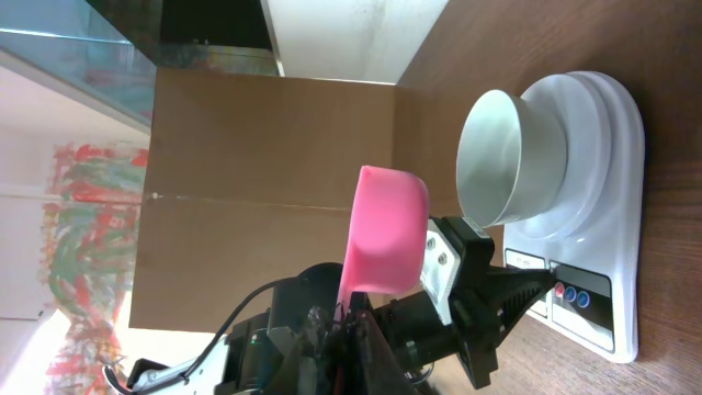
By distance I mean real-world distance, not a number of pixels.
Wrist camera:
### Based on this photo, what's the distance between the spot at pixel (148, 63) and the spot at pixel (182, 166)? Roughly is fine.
14 inches.

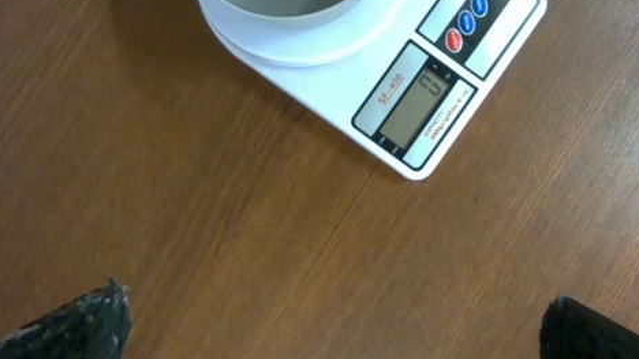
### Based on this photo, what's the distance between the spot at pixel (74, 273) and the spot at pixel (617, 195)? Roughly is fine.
15 inches.

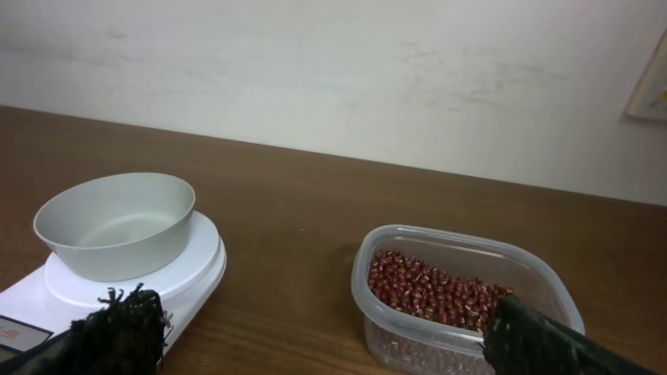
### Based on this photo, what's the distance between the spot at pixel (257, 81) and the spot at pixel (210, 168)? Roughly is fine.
7 inches.

